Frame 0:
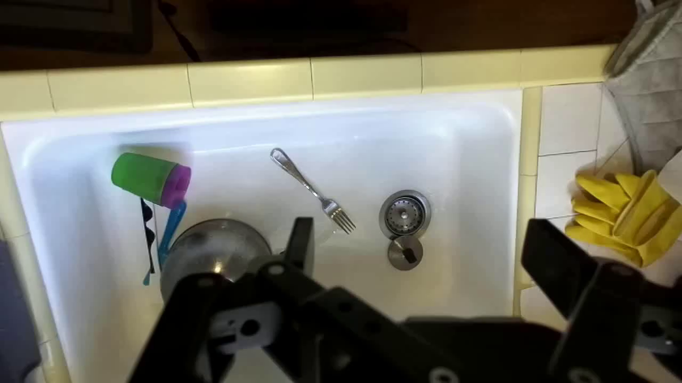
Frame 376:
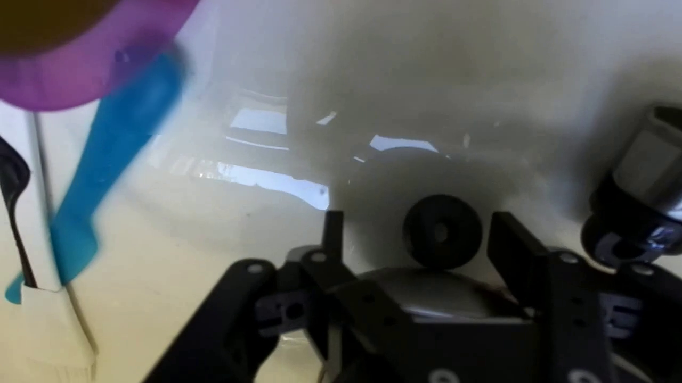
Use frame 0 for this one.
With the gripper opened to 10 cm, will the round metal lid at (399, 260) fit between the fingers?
Yes
